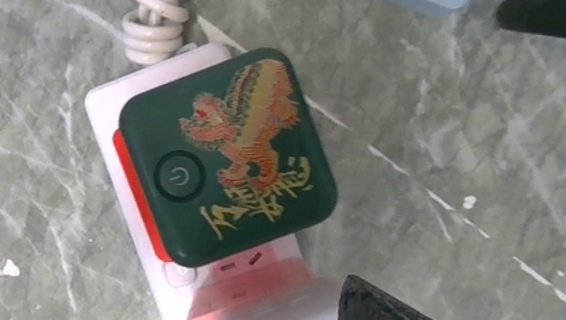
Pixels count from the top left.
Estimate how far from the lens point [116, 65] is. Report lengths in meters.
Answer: 0.321 meters.
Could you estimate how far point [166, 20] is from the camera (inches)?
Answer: 12.1 inches.
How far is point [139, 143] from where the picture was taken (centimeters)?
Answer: 17.2 centimeters.
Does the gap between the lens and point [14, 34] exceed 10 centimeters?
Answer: Yes.
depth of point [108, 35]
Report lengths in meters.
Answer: 0.321 meters.
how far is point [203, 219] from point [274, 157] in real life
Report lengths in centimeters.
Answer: 2.8 centimeters.
